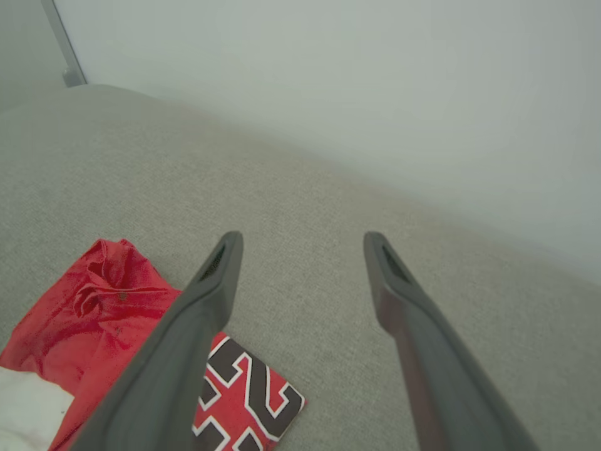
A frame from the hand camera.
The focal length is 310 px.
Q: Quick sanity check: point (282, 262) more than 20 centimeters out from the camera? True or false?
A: true
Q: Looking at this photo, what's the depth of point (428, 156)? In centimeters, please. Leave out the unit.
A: 53.9
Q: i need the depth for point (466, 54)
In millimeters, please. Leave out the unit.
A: 419
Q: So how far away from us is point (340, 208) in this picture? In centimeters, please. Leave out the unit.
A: 39.3
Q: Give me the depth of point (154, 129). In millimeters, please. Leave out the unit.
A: 487
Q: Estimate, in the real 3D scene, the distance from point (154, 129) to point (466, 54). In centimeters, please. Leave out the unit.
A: 48.1
